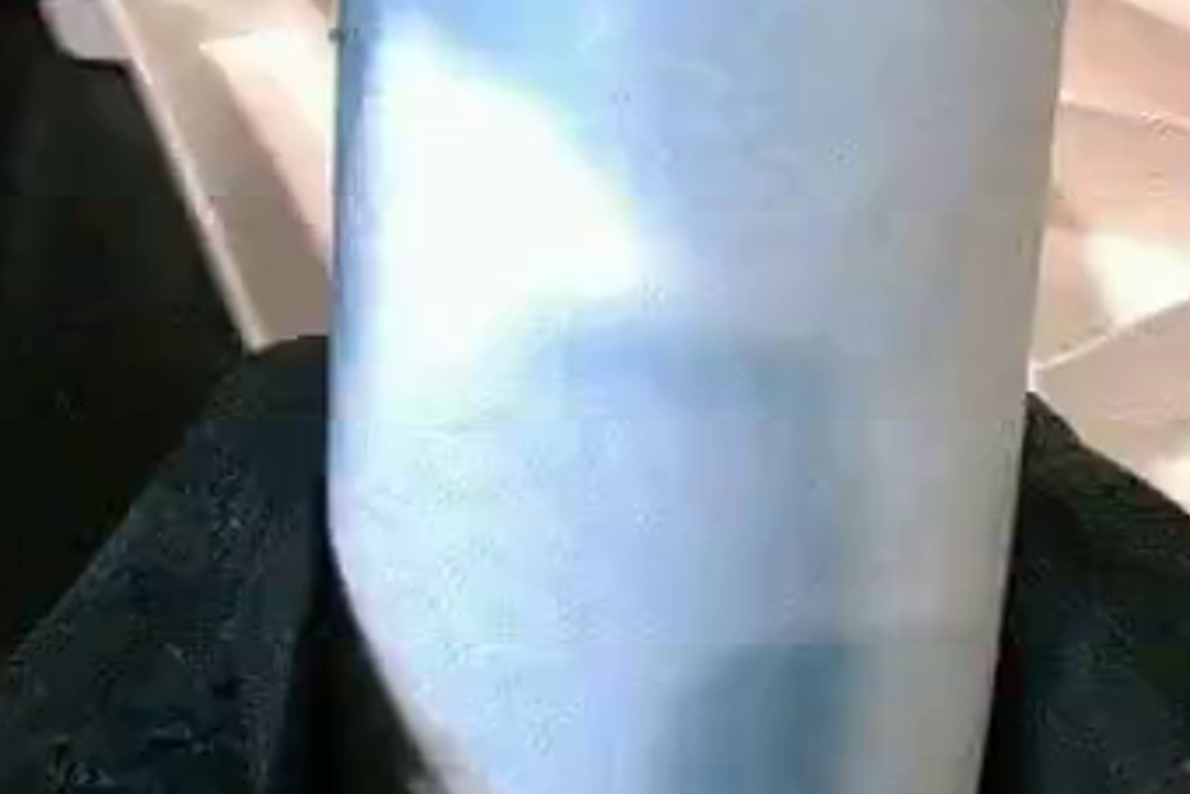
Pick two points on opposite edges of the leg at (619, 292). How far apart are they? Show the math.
Actual span ≈ 3.8 cm
Edges: (338, 279), (1030, 312)
Span in pixels = √((1030 − 338)² + (312 − 279)²) = 693 px
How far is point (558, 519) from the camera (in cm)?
7.1
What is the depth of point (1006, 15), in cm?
7.1
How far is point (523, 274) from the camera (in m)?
0.071
